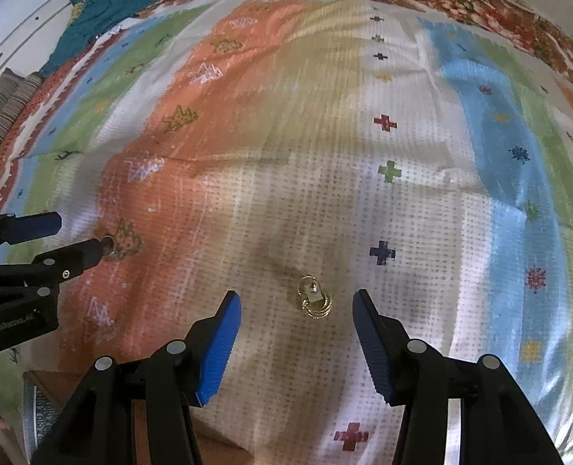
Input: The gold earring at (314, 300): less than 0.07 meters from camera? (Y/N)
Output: N
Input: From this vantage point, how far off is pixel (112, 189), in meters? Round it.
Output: about 0.19 meters
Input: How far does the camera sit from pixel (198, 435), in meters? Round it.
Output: about 0.12 meters
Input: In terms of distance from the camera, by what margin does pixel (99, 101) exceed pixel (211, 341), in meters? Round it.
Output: about 0.17 meters
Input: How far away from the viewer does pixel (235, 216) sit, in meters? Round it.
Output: about 0.17 meters
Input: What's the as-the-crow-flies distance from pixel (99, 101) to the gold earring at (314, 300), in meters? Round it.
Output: about 0.37 meters
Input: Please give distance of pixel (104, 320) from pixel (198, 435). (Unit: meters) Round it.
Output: about 0.11 meters
